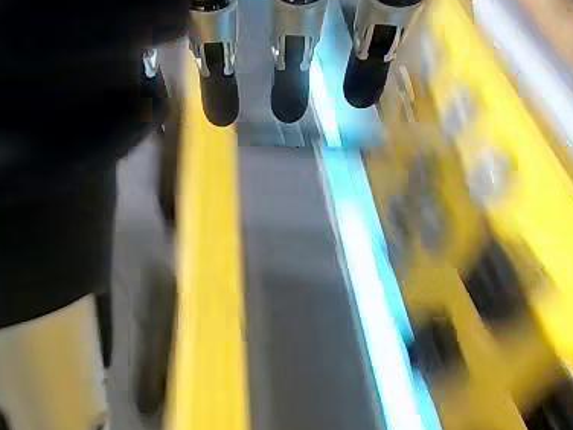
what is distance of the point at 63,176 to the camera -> 74 millimetres
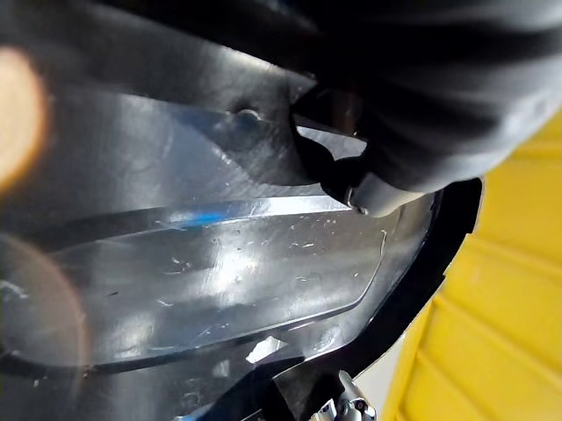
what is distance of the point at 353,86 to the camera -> 88 millimetres
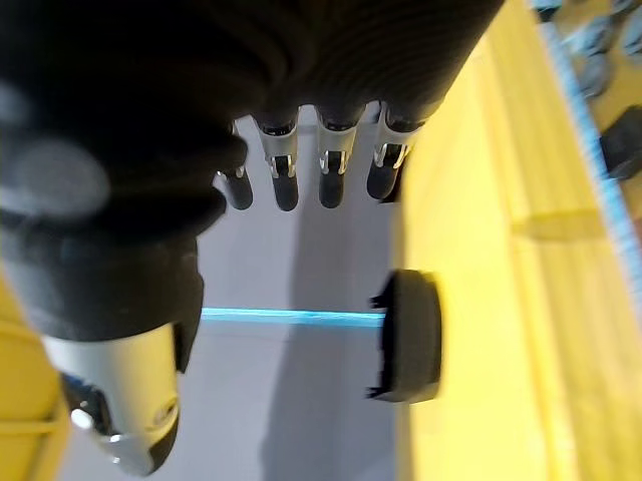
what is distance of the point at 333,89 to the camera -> 68 millimetres
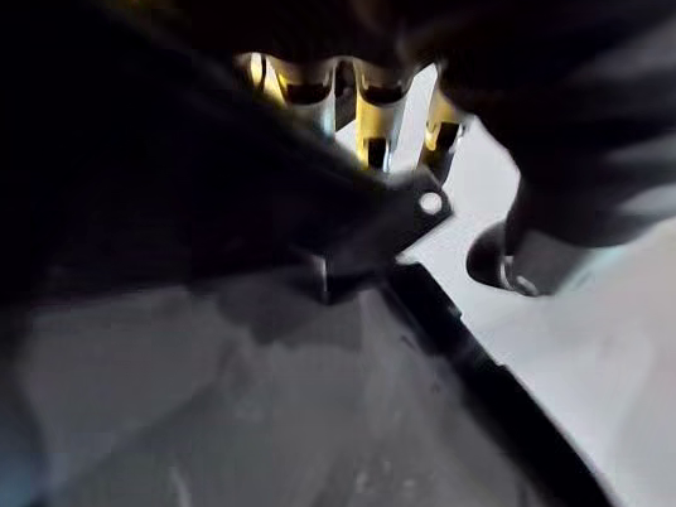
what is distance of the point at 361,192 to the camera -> 84 millimetres
